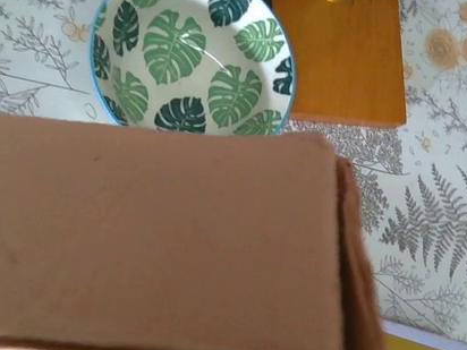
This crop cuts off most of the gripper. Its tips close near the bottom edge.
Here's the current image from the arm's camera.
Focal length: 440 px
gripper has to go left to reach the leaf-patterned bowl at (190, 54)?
Yes.
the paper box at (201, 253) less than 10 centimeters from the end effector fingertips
Yes.
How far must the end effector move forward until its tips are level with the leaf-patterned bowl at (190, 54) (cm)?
23.6
